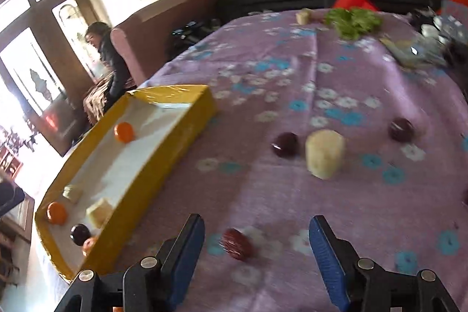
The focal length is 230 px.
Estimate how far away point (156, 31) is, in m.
1.177
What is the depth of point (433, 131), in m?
0.193
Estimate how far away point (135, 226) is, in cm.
22.0
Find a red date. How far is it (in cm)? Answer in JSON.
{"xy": [235, 243], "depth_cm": 17.1}
